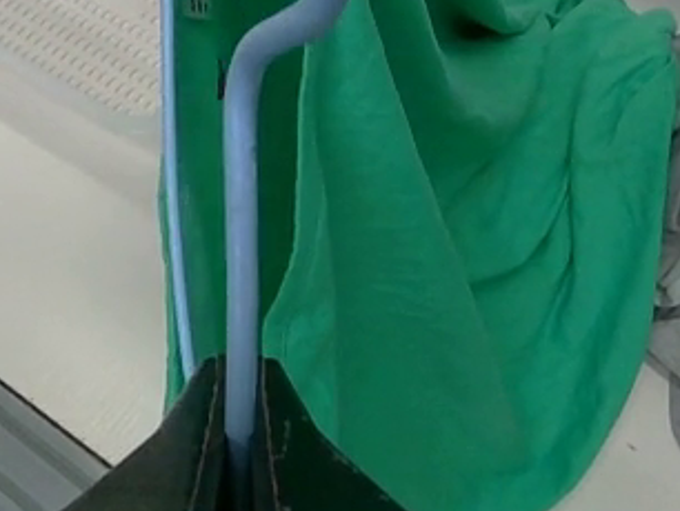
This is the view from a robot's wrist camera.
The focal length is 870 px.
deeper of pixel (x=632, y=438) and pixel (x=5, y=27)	pixel (x=5, y=27)
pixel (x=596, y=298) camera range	502 mm
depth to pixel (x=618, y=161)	490 mm
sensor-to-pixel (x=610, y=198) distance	493 mm
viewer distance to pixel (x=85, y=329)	550 mm
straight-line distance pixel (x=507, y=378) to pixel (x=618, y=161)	134 mm
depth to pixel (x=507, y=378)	502 mm
